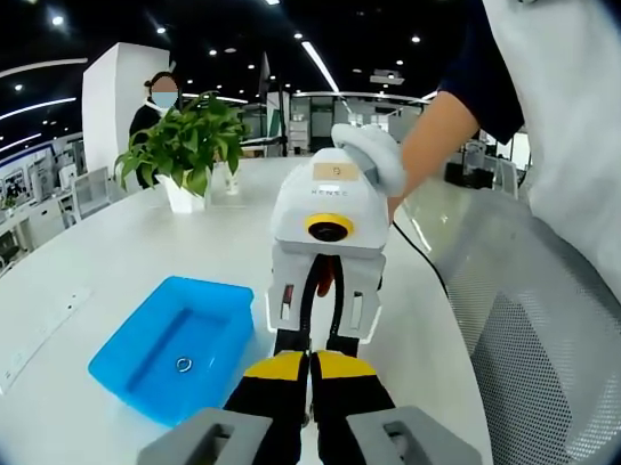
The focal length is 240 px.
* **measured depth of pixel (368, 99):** 509.4 cm
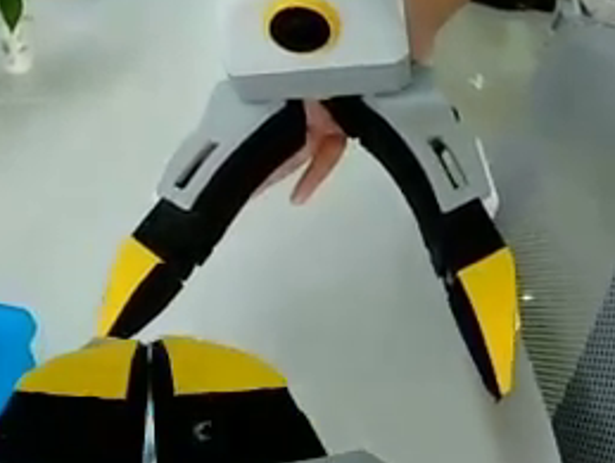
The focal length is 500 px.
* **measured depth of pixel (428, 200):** 18.8 cm
